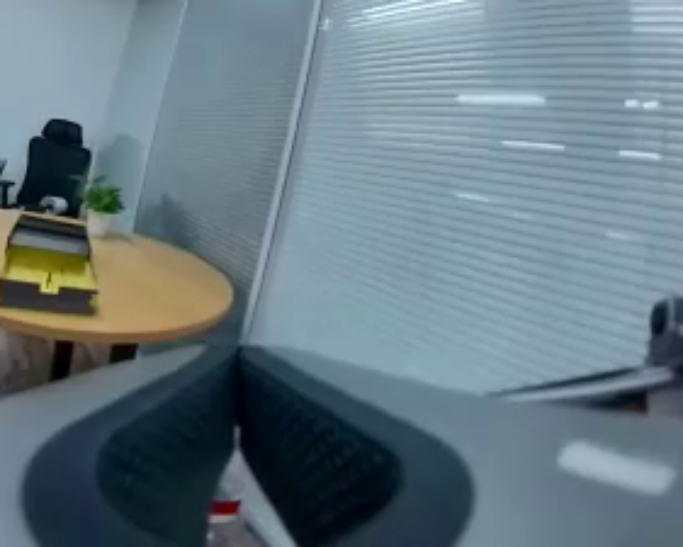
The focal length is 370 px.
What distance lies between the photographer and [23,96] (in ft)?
6.059

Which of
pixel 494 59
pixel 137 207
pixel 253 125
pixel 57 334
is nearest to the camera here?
pixel 57 334

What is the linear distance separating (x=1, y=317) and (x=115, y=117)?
231.2 cm

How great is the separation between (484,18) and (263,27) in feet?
2.779

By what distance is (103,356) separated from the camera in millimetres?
1664

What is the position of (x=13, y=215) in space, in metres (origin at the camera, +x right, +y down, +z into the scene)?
(-1.161, -0.140, 0.972)

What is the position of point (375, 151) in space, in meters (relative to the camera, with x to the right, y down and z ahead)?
(0.097, -0.306, 0.935)

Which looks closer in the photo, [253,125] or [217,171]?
[253,125]

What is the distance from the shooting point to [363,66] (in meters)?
0.937

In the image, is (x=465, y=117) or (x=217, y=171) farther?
(x=217, y=171)

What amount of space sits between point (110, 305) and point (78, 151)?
2.372 meters

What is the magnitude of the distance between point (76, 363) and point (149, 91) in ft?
5.271

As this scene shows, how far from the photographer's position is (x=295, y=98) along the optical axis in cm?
106.3

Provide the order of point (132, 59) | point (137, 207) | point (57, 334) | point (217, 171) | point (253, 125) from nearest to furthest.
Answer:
point (57, 334) < point (253, 125) < point (217, 171) < point (137, 207) < point (132, 59)

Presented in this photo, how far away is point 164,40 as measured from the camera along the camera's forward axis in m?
1.707

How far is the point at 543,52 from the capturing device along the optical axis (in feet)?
2.245

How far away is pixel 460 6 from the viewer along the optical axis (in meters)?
0.765

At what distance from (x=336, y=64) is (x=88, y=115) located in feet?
8.259

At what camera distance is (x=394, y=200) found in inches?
35.84

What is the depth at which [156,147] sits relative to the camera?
65.49 inches

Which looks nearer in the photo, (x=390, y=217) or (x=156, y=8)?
(x=390, y=217)

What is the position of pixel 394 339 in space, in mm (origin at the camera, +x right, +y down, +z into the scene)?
(125, 154, 917)

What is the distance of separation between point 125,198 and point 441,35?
189.5 cm
